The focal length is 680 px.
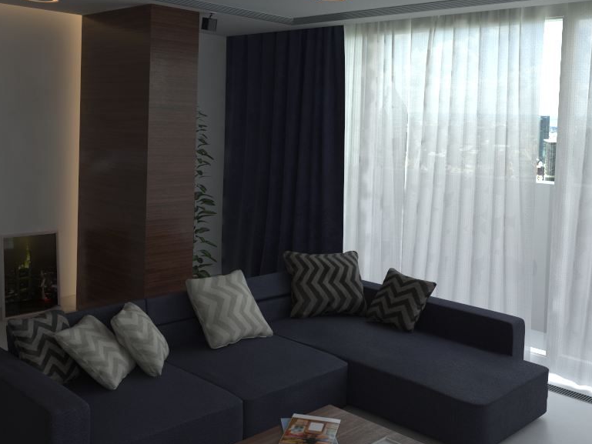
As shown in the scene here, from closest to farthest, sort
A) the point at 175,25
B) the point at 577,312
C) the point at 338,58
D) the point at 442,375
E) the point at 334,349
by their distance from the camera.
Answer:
the point at 442,375 → the point at 334,349 → the point at 577,312 → the point at 175,25 → the point at 338,58

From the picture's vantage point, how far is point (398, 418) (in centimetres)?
394

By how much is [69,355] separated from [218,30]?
380 centimetres

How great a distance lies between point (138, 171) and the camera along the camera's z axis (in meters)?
5.21

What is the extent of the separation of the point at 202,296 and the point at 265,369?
654 millimetres

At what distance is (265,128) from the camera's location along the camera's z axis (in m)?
6.52

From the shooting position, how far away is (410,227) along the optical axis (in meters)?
5.58

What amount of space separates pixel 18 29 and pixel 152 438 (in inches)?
149

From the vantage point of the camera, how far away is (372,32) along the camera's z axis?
223 inches

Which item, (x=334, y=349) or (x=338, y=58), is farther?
(x=338, y=58)

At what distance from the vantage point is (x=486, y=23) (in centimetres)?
489

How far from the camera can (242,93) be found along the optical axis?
6743 millimetres

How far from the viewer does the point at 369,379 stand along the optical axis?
13.3 ft

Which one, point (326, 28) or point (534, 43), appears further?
point (326, 28)

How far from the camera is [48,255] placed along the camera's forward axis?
5871 millimetres

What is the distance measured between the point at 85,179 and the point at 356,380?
3.01 metres

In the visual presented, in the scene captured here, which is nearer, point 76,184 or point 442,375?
point 442,375

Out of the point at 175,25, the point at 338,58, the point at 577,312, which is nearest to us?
the point at 577,312

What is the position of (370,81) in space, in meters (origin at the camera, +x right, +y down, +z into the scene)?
(0.64, -1.19, 5.72)

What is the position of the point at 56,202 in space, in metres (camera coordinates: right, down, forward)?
(-2.07, -0.17, 5.88)

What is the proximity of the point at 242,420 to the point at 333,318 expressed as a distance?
1.51 meters

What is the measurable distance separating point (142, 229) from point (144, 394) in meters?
1.96

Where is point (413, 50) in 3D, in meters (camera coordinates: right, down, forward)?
(0.95, -1.38, 5.39)
